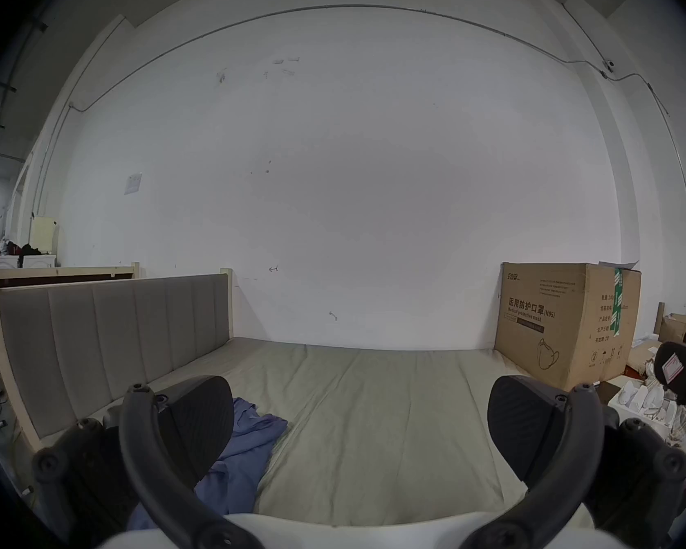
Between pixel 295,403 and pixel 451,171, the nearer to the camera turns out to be pixel 295,403.
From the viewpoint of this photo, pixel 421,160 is 44.4 inches away.
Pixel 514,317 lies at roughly 37.9 inches from the camera.
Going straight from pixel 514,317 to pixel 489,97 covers 56.0 inches.
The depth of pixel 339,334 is 47.5 inches.
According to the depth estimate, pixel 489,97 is 41.1 inches from the camera.
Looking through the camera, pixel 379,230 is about 46.0 inches away.
